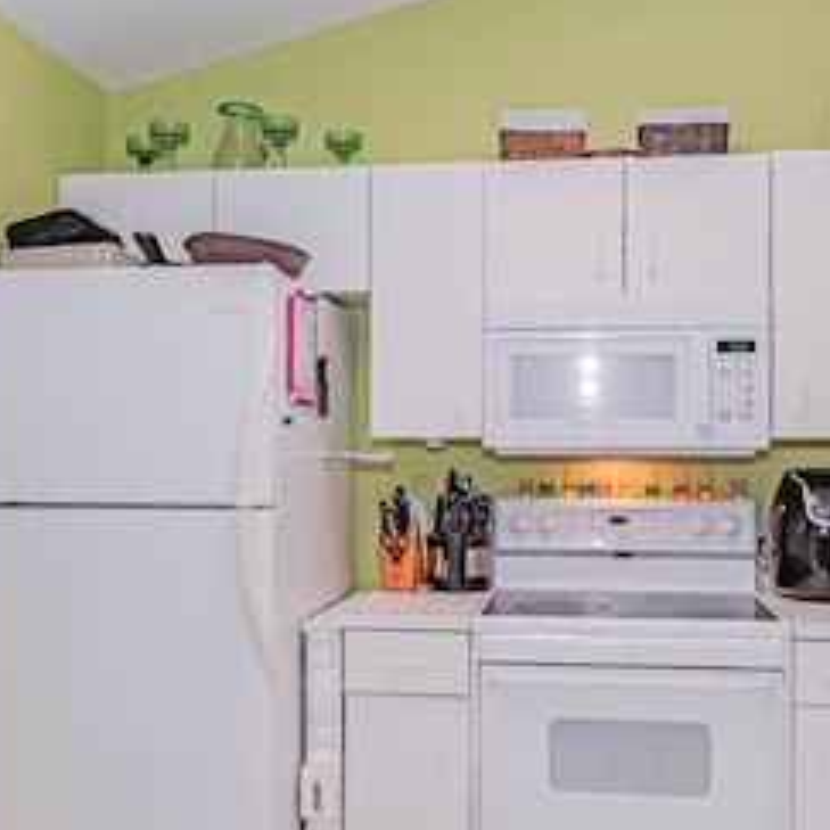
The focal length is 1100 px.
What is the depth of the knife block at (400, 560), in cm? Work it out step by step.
Opposite edges: (413, 519), (416, 592)
Real size ≈ 20.5 cm
Apparent size = √((416 − 413)² + (592 − 519)²) = 73 px
Distance from the camera = focal length × real size ÷ apparent size = 1100 × 20.5 ÷ 73 = 308.9 cm
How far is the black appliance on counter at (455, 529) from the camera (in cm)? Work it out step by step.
Opposite edges: (456, 469), (453, 591)
Real size ≈ 34.6 cm
Apparent size = √((456 − 453)² + (591 − 469)²) = 122 px
Distance from the camera = focal length × real size ÷ apparent size = 1100 × 34.6 ÷ 122 = 312.0 cm
